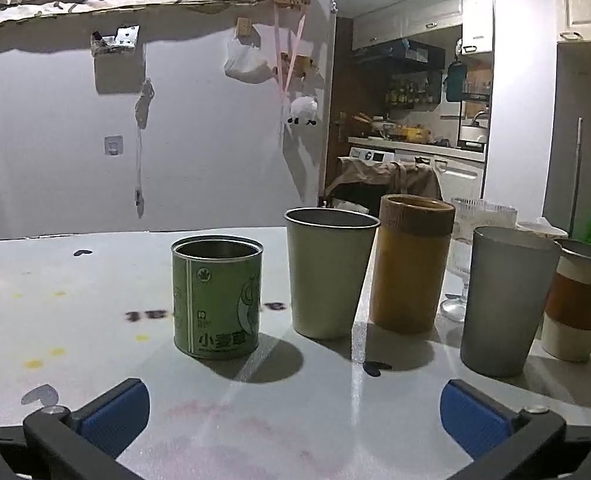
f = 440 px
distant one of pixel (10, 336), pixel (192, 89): pixel (192, 89)
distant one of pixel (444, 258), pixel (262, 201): pixel (262, 201)
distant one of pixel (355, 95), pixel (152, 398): pixel (355, 95)
